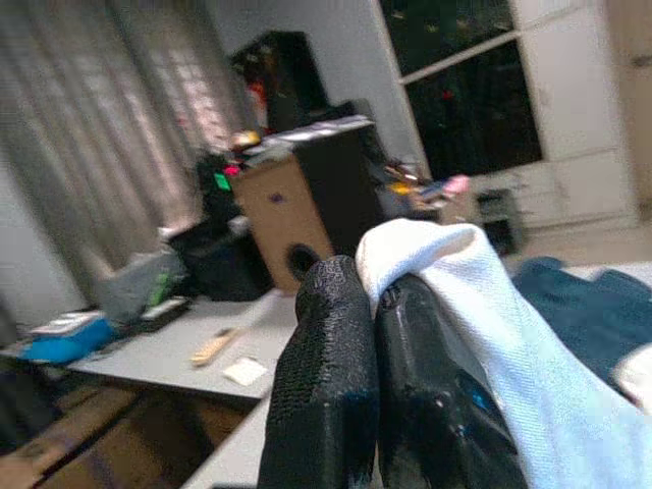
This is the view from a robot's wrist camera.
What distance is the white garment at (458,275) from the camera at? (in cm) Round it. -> ~9 cm.
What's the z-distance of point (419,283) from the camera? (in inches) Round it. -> ~3 in.
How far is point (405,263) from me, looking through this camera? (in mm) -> ~82 mm.
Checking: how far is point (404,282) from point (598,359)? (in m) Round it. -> ~0.47 m.
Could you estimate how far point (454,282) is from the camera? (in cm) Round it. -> ~9 cm.
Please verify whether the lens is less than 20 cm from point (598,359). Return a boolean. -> False
